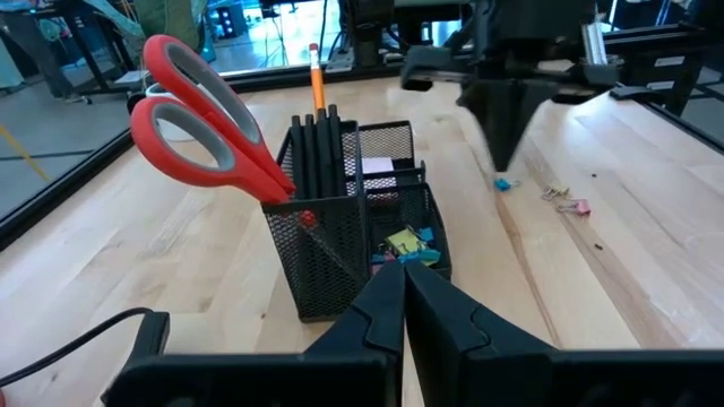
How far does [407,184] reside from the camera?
0.322m

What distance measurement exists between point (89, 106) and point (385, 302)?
4.351 metres

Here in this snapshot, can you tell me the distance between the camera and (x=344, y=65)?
28.31 inches

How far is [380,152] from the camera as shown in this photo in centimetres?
40.2

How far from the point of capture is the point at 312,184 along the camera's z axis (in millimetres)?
245

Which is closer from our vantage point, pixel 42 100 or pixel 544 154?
pixel 544 154

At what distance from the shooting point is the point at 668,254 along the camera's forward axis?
26.8cm

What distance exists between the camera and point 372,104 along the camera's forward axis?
1.927 feet

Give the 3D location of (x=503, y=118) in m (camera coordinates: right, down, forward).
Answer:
(0.119, -0.077, 0.312)

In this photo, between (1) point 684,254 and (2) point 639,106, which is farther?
(2) point 639,106

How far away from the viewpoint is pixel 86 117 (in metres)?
3.185

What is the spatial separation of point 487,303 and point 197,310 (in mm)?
216

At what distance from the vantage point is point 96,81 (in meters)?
3.518

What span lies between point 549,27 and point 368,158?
0.205 meters

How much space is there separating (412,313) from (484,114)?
0.902 feet

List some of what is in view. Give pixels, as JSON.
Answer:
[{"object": "orange pencil", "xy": [318, 79]}]

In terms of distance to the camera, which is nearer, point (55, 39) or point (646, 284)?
point (646, 284)

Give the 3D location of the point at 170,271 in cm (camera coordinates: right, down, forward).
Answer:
(-17.1, 5.6, 32.0)
